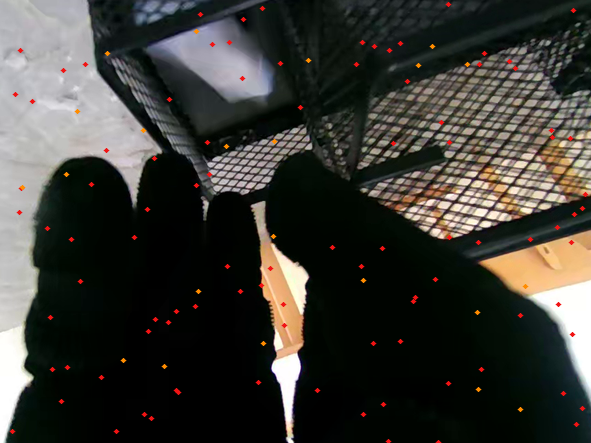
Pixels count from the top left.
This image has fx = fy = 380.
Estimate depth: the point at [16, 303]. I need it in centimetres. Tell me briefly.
Its depth is about 32.0 cm.
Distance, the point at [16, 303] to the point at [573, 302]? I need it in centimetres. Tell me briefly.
Just about 46.8 cm.
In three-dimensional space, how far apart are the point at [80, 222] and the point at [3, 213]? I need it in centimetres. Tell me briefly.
I get 16.8 cm.
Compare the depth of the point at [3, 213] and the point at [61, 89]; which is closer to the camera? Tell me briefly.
It's the point at [61, 89].
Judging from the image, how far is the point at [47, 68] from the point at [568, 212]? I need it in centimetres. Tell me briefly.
About 16.7 cm apart.
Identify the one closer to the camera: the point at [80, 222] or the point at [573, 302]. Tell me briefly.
The point at [80, 222] is closest.
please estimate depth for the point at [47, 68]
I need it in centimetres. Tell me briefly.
Roughly 11.9 cm.
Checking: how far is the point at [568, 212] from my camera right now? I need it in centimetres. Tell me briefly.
It's about 11.3 cm away.
